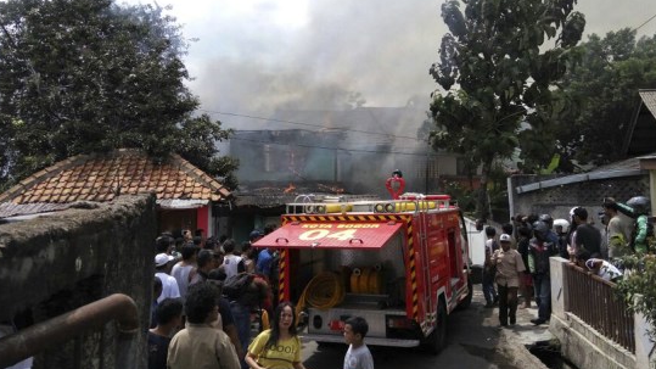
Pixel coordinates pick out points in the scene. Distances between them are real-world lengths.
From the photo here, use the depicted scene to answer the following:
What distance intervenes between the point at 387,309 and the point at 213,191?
263 inches

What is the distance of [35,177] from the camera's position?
1351 centimetres

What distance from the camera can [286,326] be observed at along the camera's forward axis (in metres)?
4.46

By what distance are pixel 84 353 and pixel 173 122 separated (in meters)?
13.4

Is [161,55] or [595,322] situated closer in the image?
[595,322]

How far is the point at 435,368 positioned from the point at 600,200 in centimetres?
877

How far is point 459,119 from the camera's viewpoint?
15348 millimetres

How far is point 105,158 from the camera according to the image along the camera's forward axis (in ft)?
46.8

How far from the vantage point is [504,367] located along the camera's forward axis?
24.0 ft

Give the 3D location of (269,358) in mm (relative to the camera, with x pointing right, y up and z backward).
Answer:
(-460, -1373, -4318)

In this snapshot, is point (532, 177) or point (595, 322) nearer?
point (595, 322)

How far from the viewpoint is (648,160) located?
11213 mm

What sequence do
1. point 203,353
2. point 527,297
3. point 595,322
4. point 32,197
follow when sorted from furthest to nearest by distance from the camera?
point 32,197, point 527,297, point 595,322, point 203,353

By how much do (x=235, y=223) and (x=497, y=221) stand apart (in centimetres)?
1168

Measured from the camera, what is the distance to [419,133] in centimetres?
2927

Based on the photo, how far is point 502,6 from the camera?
14.7 metres

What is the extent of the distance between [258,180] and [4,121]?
1191cm

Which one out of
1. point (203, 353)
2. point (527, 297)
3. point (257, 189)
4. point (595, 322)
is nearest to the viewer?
point (203, 353)

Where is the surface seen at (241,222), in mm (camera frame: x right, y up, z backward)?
(-2575, -1129, -16420)

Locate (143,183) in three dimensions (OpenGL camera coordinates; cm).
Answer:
(-436, 3, -1303)

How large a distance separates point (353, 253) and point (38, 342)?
6629 millimetres

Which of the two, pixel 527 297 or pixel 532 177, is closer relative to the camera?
pixel 527 297

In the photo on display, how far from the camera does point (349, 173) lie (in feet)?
91.1
